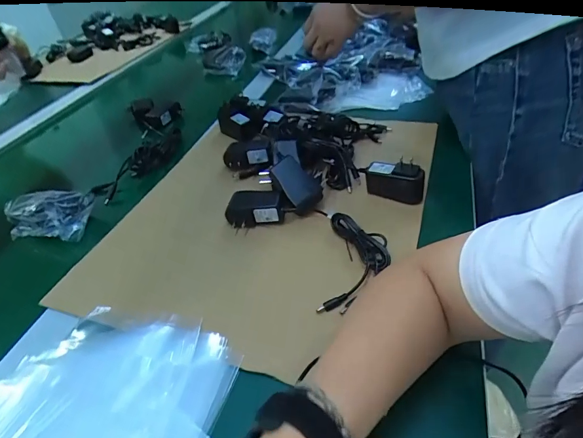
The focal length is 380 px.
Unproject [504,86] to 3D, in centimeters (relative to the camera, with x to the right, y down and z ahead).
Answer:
(26.4, -16.4, 47.0)

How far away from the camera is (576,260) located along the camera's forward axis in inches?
7.91

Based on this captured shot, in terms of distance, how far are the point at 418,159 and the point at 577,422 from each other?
1.686 ft

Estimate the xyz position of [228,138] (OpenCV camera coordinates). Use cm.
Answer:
(-11.0, -13.9, 65.7)

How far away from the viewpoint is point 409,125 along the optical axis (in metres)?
0.637

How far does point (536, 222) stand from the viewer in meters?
0.238

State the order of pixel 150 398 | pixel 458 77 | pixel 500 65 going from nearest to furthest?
pixel 150 398
pixel 500 65
pixel 458 77

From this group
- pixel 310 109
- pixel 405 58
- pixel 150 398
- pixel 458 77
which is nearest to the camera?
pixel 150 398

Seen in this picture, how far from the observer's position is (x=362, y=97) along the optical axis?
728 millimetres

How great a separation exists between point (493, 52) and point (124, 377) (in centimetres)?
54.8

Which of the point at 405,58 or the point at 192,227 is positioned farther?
the point at 405,58

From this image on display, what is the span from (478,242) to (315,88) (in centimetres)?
51.3

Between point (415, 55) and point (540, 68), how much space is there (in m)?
0.388

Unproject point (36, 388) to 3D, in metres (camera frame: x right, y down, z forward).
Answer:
(-0.236, 0.156, 0.349)

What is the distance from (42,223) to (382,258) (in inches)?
18.00

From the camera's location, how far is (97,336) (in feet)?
1.271

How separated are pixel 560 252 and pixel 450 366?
0.484 ft

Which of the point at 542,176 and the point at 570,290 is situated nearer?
the point at 570,290

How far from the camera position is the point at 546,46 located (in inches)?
16.88

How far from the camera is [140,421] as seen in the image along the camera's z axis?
1.044ft

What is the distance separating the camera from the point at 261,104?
65.8 centimetres

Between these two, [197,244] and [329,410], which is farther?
[197,244]

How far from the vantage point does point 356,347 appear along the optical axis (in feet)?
0.997
